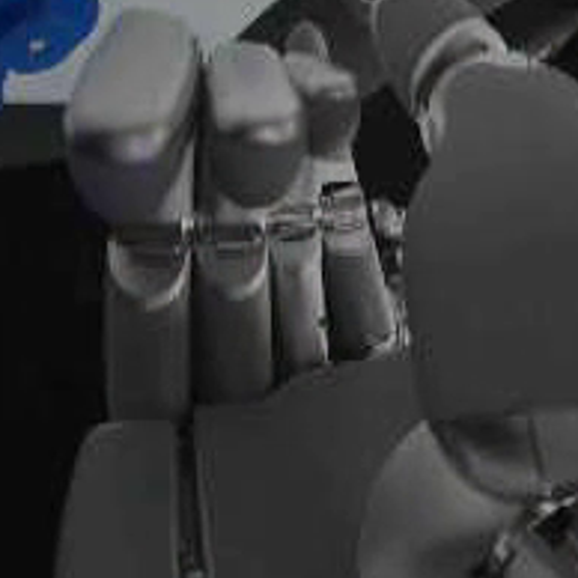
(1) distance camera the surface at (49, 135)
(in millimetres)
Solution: 271 millimetres
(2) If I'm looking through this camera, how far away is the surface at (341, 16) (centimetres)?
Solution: 29.7 centimetres
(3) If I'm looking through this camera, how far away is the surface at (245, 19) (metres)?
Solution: 0.239 metres
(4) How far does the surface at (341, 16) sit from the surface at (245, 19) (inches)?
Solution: 4.0 inches
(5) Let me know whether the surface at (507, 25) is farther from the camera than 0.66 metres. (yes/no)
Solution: yes
